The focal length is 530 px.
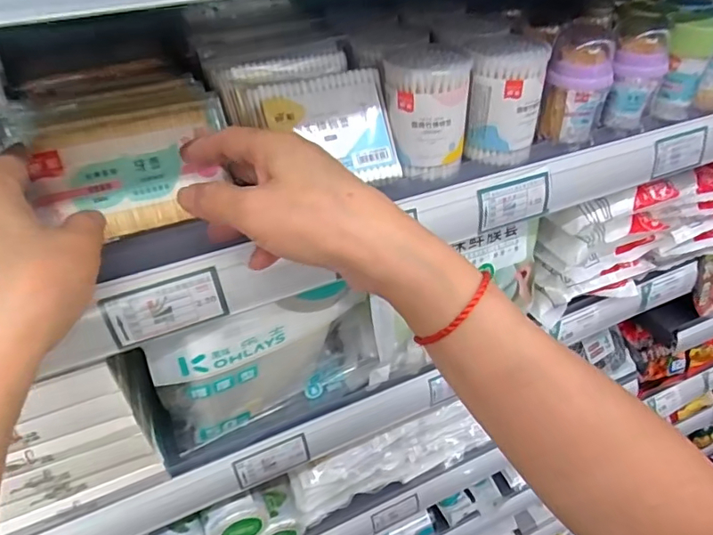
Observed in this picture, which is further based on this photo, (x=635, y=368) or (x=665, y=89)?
(x=635, y=368)

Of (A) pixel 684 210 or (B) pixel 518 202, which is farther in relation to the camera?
(A) pixel 684 210

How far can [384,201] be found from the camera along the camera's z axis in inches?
9.47

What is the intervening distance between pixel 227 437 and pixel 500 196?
0.298 meters

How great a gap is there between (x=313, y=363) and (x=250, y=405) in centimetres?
6.2

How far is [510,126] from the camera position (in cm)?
36.6

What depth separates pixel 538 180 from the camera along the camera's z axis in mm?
393

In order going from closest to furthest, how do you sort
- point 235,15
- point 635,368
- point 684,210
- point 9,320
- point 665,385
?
point 9,320
point 235,15
point 684,210
point 635,368
point 665,385

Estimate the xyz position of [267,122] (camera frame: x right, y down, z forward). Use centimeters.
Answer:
(-5.5, -9.1, 34.2)

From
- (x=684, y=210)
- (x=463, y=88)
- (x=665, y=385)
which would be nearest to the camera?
(x=463, y=88)

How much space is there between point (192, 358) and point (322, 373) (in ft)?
0.472

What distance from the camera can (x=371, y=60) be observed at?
372 mm

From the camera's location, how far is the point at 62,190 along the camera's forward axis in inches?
12.75

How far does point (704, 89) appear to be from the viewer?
17.66 inches

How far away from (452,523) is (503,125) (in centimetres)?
65.8

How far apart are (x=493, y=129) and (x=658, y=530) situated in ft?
0.863

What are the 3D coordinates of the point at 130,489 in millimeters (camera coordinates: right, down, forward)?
(-175, 174, 421)

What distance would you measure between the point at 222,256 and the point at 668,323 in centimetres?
72.0

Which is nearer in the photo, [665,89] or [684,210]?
[665,89]

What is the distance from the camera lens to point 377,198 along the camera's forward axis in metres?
0.240

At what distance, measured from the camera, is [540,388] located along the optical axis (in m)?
0.228

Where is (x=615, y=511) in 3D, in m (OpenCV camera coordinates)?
(0.121, 0.113, 0.233)

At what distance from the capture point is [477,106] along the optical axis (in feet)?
1.203
